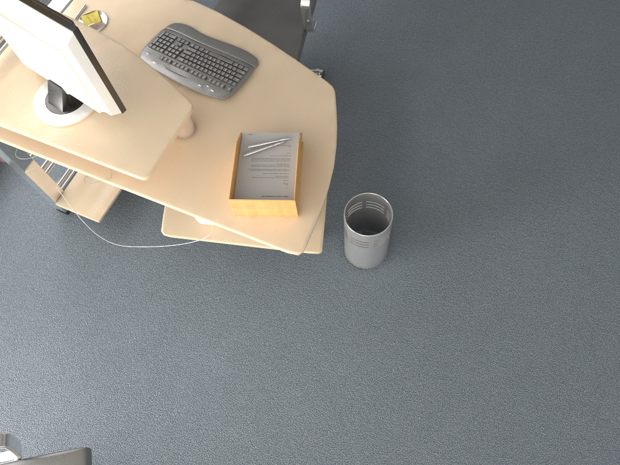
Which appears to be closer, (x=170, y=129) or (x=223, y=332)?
(x=170, y=129)

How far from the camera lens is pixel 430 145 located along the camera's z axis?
111 inches

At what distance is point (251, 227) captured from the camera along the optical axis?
1870mm

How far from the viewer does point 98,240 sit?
2.72 meters

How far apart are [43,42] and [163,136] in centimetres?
45

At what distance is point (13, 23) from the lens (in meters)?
1.66

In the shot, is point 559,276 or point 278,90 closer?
point 278,90

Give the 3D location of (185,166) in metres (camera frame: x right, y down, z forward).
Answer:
(-0.46, -0.25, 2.00)

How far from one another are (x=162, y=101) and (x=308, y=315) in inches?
44.9

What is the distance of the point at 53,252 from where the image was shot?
107 inches

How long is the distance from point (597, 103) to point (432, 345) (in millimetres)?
1625

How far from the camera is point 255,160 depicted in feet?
6.24

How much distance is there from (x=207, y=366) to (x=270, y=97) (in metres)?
1.21

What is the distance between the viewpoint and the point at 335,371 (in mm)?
2361

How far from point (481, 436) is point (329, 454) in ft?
2.07

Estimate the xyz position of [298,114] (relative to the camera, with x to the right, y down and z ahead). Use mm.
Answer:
(-43, -455, 2065)

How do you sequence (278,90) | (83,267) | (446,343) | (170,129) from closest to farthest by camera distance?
(170,129), (278,90), (446,343), (83,267)

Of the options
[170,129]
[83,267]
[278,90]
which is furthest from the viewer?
[83,267]

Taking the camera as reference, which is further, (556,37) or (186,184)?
(556,37)

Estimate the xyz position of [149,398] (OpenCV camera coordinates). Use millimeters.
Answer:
(-705, 729, 2364)

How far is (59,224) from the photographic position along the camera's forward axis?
109 inches

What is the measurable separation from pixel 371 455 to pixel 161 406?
93 cm

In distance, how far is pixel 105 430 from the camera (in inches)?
91.3
